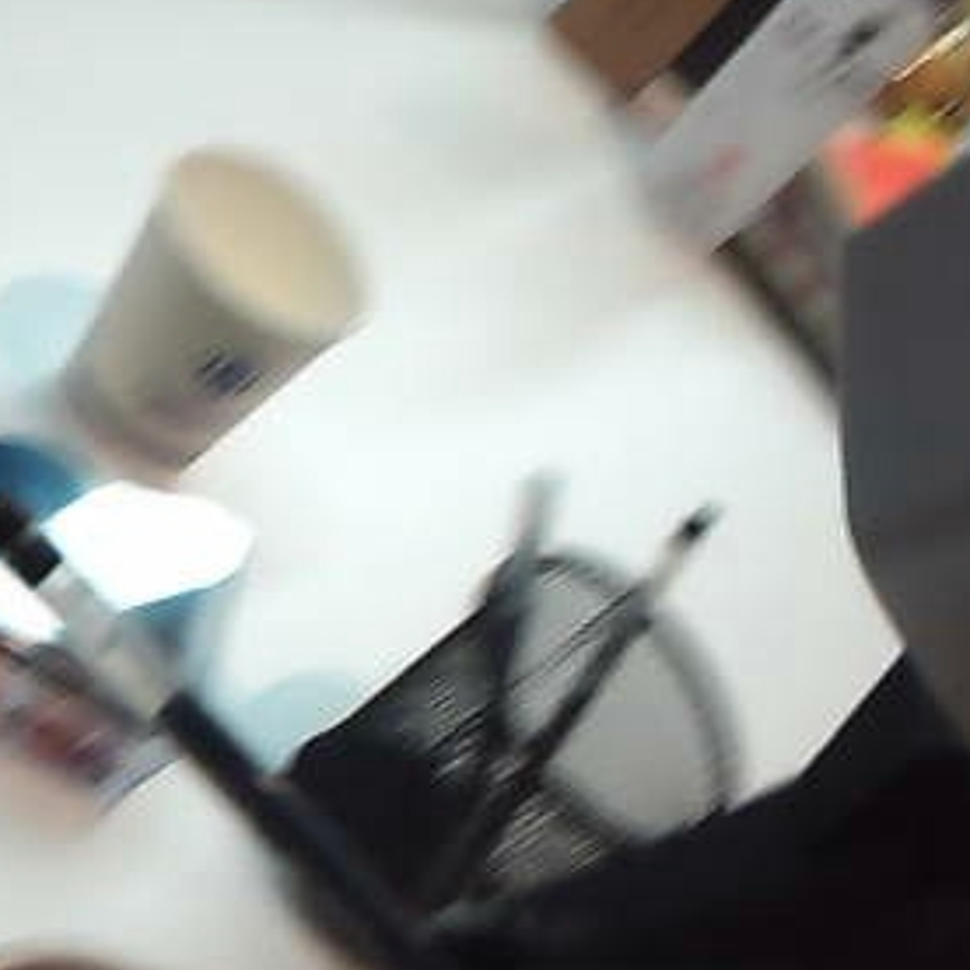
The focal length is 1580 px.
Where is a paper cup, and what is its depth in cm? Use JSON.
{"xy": [239, 285], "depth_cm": 45.1}
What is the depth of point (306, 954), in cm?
44.1
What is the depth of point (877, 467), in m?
0.145
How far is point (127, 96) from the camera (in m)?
0.637
